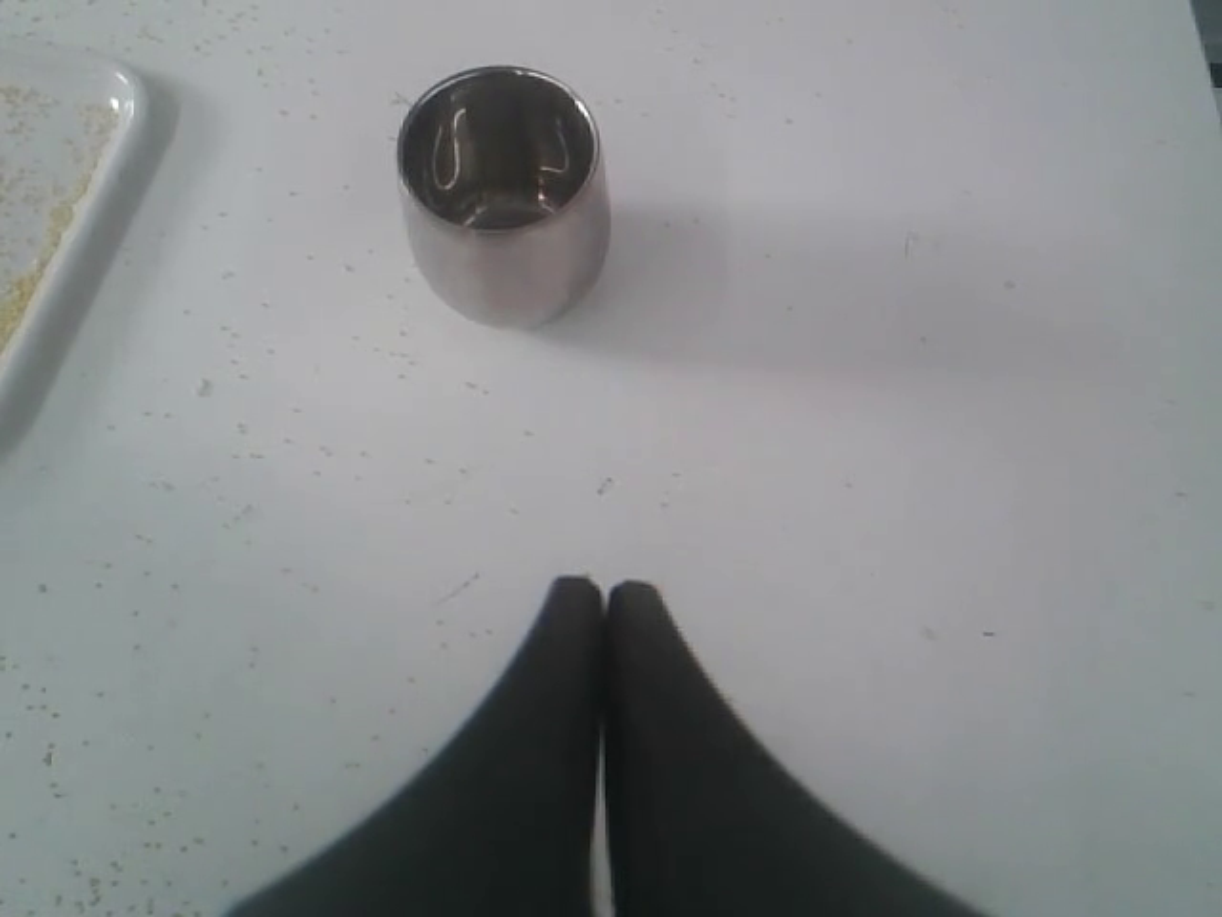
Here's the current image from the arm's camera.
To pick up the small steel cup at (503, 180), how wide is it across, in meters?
The estimated width of the small steel cup at (503, 180) is 0.066 m.
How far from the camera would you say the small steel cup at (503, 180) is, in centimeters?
The distance from the camera to the small steel cup at (503, 180) is 36.1 cm.
